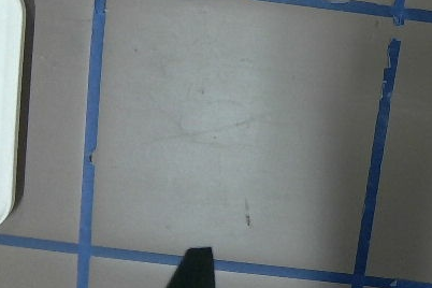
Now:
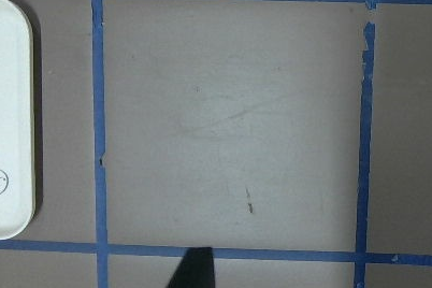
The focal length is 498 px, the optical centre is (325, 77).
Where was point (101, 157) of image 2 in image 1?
[91, 153]
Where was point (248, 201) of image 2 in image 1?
[246, 213]
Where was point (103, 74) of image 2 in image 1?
[101, 65]
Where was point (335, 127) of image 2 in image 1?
[347, 144]
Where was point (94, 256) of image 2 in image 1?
[75, 257]
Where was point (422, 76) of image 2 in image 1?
out of view
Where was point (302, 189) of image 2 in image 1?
[305, 206]
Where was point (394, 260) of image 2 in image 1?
[393, 285]
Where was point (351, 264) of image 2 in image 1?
[348, 286]
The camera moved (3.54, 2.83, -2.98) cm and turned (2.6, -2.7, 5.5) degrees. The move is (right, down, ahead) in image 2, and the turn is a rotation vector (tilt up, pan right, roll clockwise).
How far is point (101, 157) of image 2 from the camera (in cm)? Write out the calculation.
Match in image 1: (91, 153)
Lens distortion: small
With the camera's turn undone = (91, 153) rotated by (-2.6, 2.7, -5.5) degrees = (126, 195)
Shift in y = 195 - 157 = 38 px
Pixels from centre = 195 - 77 = 118 px
Depth = (focal length · move down - pixels from centre · move ahead) / shift = (498 · 2.83 - 118 · (-2.98)) / 38 = (1409.34 - (-351.64)) / 38 = 1760.98 / 38 = 46.3 cm
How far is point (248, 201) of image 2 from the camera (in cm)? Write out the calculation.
Match in image 1: (246, 213)
Lens distortion: small
With the camera's turn undone = (246, 213) rotated by (-2.6, 2.7, -5.5) degrees = (283, 243)
Shift in y = 243 - 201 = 42 px
Pixels from centre = 243 - 77 = 166 px
Depth = (focal length · move down - pixels from centre · move ahead) / shift = (498 · 2.83 - 166 · (-2.98)) / 42 = (1409.34 - (-494.68)) / 42 = 1904.02 / 42 = 45.3 cm
